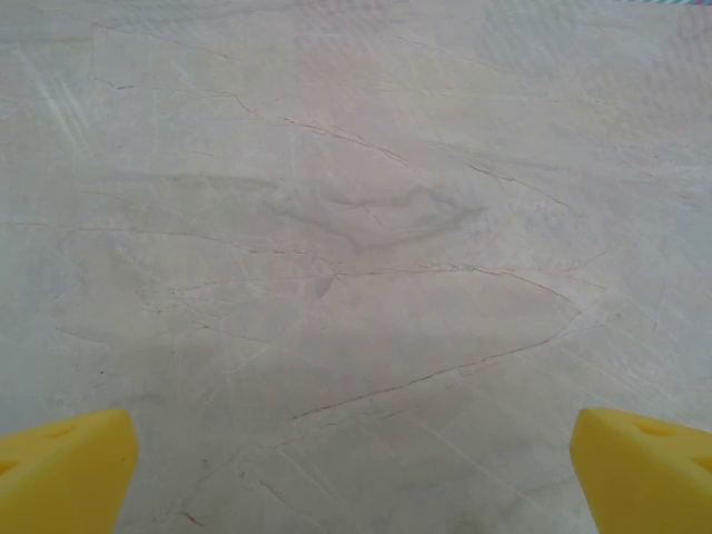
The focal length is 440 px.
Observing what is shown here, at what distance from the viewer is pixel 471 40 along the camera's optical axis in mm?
298

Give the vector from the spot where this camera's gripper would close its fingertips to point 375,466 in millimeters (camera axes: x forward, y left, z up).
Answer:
(44, -7, -27)

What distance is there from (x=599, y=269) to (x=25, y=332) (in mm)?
228

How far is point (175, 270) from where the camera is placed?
176 mm

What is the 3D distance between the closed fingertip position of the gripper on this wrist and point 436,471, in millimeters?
58

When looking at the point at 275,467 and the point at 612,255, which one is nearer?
the point at 275,467

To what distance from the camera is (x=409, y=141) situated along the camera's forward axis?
0.756ft

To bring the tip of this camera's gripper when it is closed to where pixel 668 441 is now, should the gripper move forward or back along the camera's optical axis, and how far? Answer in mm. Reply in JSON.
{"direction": "back", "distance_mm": 20}

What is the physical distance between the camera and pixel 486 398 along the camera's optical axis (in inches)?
5.93

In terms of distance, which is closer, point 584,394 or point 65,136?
point 584,394

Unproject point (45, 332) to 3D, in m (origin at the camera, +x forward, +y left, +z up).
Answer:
(0.158, 0.111, -0.023)

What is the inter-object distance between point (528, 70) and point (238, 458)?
0.279 meters

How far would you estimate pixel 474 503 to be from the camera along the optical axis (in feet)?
0.431

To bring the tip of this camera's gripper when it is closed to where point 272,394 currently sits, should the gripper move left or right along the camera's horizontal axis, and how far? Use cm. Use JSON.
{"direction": "left", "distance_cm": 2.7}

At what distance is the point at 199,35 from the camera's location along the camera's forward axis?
28.7cm

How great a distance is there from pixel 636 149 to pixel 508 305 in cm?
13.7

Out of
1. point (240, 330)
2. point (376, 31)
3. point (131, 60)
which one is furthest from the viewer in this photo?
point (376, 31)

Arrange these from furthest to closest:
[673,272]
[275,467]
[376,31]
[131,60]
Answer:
[376,31], [131,60], [673,272], [275,467]

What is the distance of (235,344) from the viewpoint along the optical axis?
0.158 m

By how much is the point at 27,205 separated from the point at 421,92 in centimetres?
21.1

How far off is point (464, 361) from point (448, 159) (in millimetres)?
111

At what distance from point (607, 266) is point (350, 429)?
0.131 meters

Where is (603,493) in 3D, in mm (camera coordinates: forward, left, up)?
(83, -49, -43)

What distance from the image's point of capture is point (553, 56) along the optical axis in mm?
291

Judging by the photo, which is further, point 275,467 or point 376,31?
point 376,31

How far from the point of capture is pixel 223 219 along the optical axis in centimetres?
19.3

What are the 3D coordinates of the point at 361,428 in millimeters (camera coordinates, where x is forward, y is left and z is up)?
(143, -4, -53)
